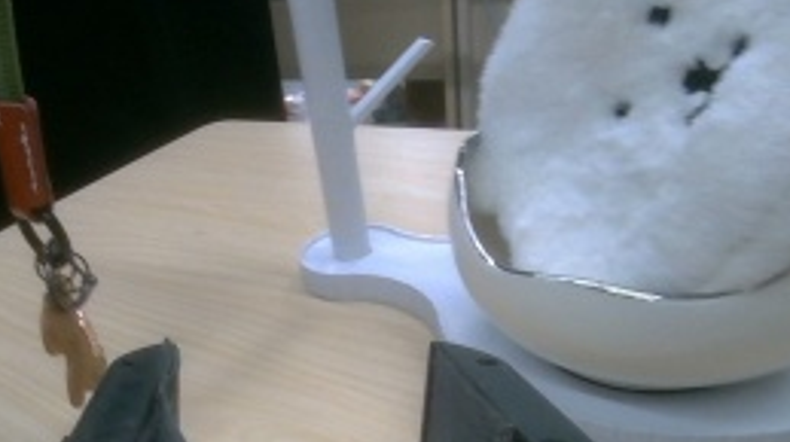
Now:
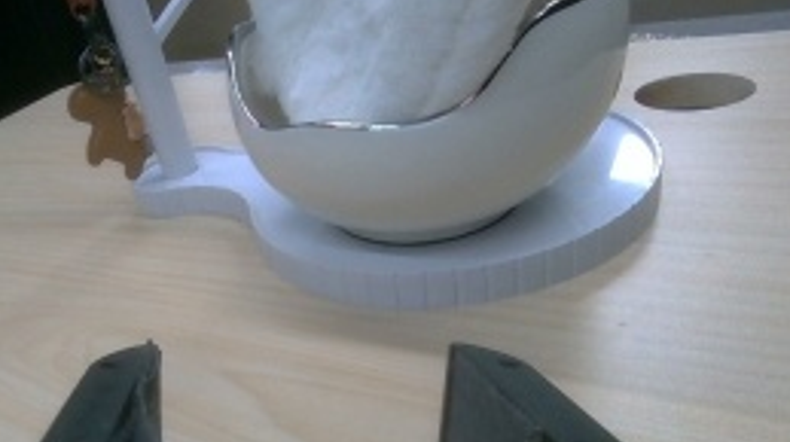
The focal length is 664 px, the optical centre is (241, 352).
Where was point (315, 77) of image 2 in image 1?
[552, 212]
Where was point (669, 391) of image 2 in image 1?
out of view
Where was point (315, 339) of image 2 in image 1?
out of view
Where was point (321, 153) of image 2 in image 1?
[565, 307]
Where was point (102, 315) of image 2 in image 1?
[278, 411]
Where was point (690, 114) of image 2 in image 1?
out of view
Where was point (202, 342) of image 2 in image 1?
out of view
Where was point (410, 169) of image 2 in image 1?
[668, 339]
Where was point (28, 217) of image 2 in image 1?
[186, 276]
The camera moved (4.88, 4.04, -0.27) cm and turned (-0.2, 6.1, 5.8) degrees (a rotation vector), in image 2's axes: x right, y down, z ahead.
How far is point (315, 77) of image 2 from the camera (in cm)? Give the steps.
In image 1: (552, 212)
Lens distortion: small
With the camera's turn undone = (552, 212) rotated by (0.2, -6.1, -5.8) degrees = (455, 189)
Parallax in x = 455 - 315 = 140 px
Pixels from centre = 455 - 241 = 214 px
Depth = (focal length * move right - pixels from centre * move ahead) / parallax = (664 * 4.88 - 214 * (-0.27)) / 140 = (3240.32 - (-57.78)) / 140 = 3298.1 / 140 = 23.6 cm
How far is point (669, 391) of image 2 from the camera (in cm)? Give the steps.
In image 1: out of view, so can't triangulate
Depth by eye ≈ 17.7 cm
